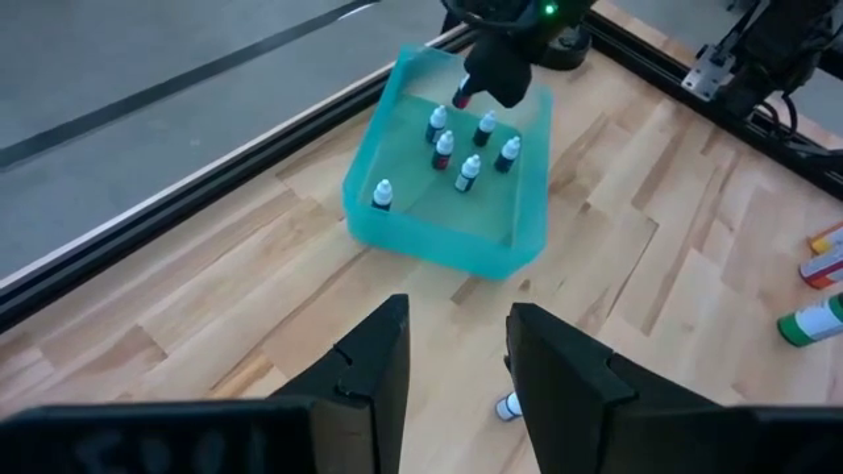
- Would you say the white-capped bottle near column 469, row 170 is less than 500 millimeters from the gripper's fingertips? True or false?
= true
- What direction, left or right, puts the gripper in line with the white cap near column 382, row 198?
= left
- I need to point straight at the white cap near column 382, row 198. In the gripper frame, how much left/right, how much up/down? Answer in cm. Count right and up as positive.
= -5.0, -4.0
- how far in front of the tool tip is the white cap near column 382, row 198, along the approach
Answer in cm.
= 28.1
